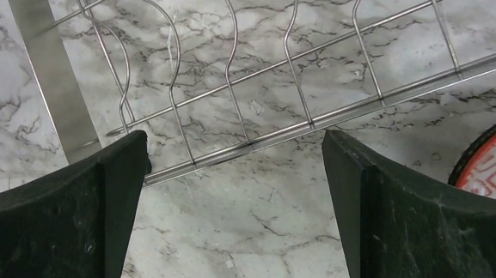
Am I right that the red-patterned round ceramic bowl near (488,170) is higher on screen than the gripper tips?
no

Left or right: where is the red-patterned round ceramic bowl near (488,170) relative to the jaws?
right

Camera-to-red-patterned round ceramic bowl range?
172 mm

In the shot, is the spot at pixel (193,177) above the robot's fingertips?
no

